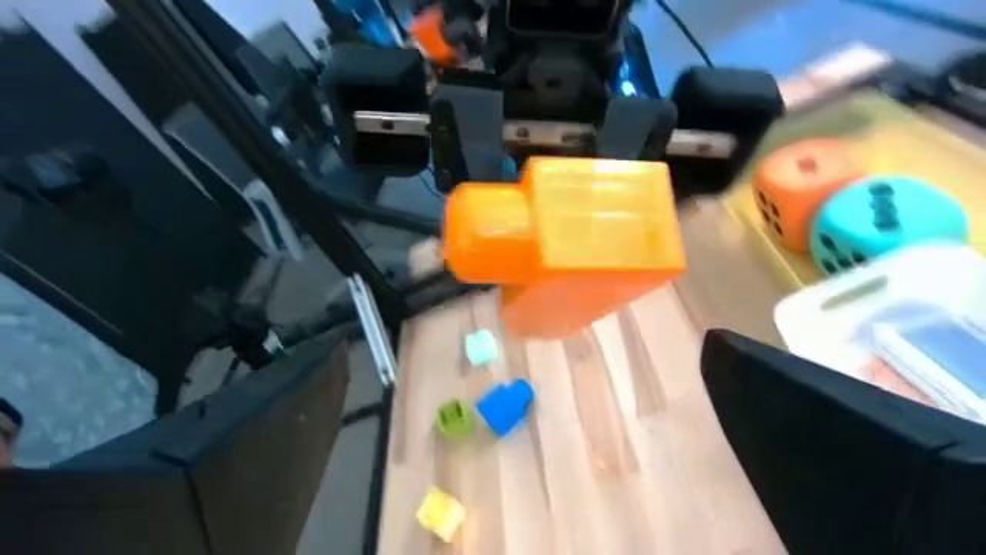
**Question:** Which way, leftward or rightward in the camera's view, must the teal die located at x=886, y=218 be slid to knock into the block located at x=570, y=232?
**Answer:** leftward

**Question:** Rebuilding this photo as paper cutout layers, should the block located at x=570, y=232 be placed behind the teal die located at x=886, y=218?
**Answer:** no

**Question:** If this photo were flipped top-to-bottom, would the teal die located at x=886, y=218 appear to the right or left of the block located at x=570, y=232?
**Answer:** right

